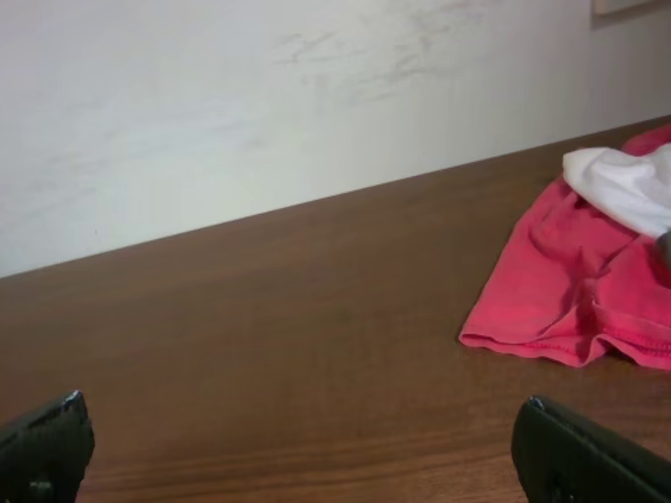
What margin of depth does the surface at (565, 85) have over the surface at (253, 407)?
Roughly 23.6 cm.

Estimate the camera's range to the surface at (294, 178).
That's 61.5 cm.

How far into the scene is the surface at (267, 333), counting from the camera?
About 40.4 cm from the camera.

What's the distance from my viewpoint to the surface at (70, 419)?
8.3 cm.

